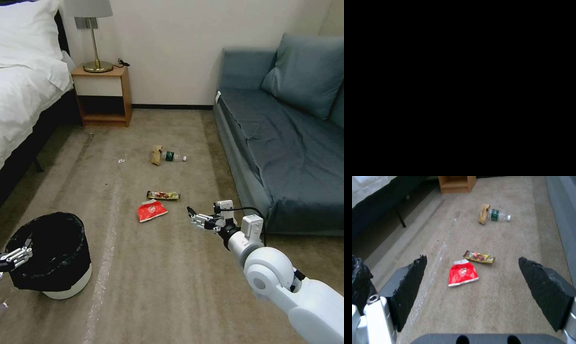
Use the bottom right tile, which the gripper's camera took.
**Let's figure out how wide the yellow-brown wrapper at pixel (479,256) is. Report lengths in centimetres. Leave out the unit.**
6

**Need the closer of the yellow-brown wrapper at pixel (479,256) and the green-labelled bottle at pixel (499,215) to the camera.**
yellow-brown wrapper

